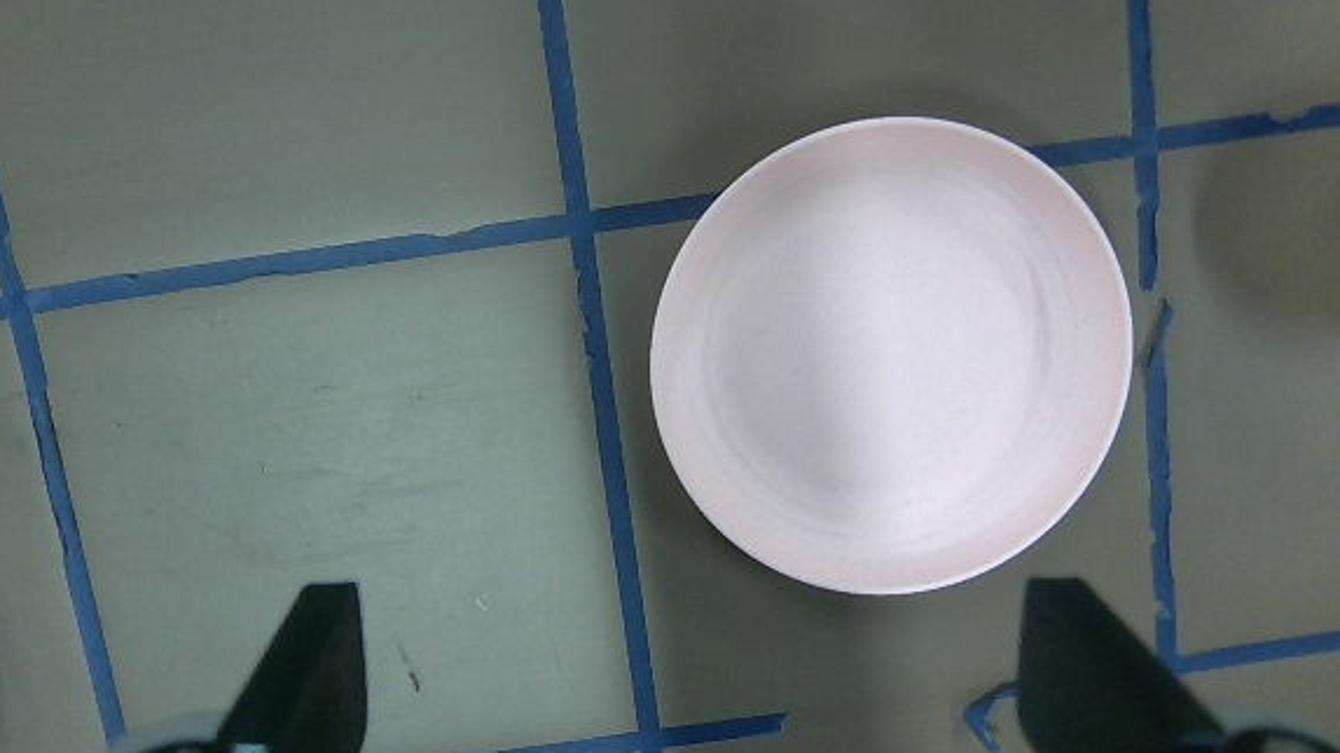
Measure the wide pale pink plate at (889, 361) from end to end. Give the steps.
True size ≈ 19.7 cm
Endpoints: (653, 355), (1130, 355)
Size in the image = 1130 - 653 = 477 px
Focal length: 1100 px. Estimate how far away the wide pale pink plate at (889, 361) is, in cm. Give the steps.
Distance from the camera = focal length × true size / size in the image = 1100 × 19.7 / 477 = 45.4 cm
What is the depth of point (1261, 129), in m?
0.461
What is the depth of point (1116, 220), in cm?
46.6
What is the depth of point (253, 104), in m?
0.449
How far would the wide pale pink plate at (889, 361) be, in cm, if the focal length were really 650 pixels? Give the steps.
Distance from the camera = focal length × true size / size in the image = 650 × 19.7 / 477 = 26.8 cm
